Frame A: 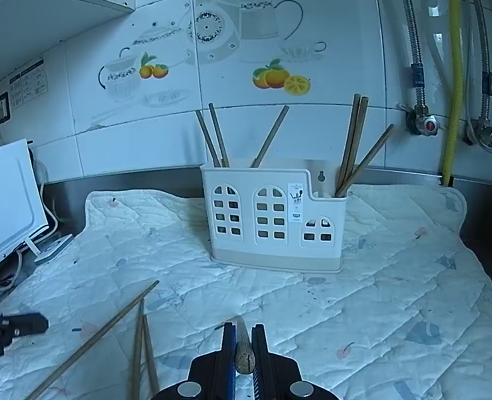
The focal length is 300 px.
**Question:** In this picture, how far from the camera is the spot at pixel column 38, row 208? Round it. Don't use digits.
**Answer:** Fifty-nine centimetres

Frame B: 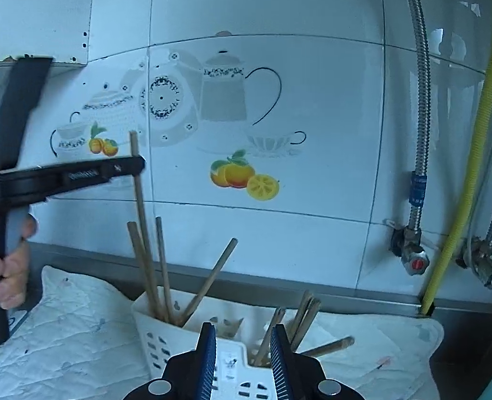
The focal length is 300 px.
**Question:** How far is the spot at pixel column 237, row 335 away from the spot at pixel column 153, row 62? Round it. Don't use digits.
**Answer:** Forty centimetres

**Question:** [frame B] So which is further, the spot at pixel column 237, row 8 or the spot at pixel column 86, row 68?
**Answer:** The spot at pixel column 86, row 68

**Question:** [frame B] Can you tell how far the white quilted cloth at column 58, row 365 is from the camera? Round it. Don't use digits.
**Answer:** Thirty-five centimetres

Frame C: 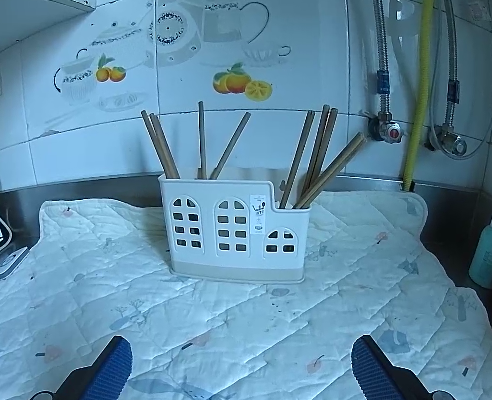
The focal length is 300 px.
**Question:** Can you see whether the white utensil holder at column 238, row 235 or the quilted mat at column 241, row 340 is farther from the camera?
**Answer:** The white utensil holder

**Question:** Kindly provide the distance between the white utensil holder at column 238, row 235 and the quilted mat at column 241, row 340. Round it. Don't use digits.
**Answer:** Thirteen centimetres

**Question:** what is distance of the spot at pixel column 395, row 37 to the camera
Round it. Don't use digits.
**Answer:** Forty-two centimetres

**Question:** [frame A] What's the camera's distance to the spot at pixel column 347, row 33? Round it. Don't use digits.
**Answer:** Forty-three centimetres

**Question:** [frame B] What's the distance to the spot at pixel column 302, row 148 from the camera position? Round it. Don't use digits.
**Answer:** Thirty-nine centimetres

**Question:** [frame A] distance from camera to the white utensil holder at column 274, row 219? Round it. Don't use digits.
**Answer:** Thirty-eight centimetres

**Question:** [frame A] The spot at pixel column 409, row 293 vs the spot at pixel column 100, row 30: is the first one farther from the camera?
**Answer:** No

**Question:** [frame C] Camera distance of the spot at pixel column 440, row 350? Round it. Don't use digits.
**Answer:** Twenty-four centimetres

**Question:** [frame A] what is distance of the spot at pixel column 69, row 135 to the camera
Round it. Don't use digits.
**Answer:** Sixty-two centimetres

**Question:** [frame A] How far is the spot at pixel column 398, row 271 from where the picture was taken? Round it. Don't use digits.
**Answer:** Thirty-seven centimetres

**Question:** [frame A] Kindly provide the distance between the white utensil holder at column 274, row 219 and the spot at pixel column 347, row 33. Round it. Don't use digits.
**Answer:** Thirty-five centimetres

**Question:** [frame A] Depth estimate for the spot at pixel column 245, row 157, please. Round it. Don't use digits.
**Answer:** Fifty-five centimetres

